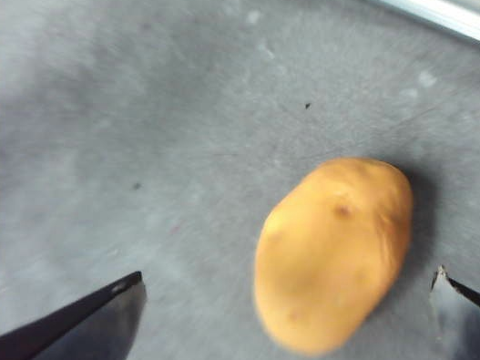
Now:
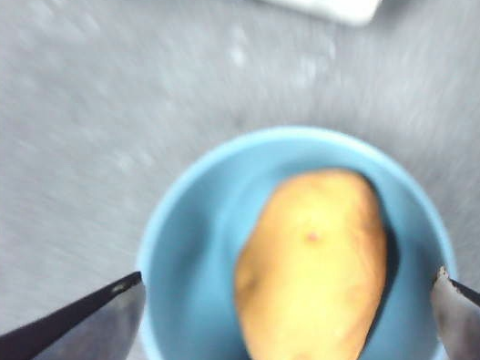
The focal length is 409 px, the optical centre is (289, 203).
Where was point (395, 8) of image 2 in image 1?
out of view
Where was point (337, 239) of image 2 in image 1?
moved
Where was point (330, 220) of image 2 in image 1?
moved
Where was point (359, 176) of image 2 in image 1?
moved
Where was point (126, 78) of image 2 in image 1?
out of view
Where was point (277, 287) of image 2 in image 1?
moved
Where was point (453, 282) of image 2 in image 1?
on the gripper
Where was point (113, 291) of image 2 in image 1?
on the gripper
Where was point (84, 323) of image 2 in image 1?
on the gripper
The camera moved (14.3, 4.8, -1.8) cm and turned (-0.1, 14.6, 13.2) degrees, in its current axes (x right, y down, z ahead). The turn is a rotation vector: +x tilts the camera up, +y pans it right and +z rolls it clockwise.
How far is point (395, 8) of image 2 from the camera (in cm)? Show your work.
Same point in image 1: out of view, so can't triangulate
Depth by eye ≈ 23.6 cm
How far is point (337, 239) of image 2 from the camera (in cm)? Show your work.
Same point in image 1: it moved, so can't triangulate
Depth by eye ≈ 15.8 cm
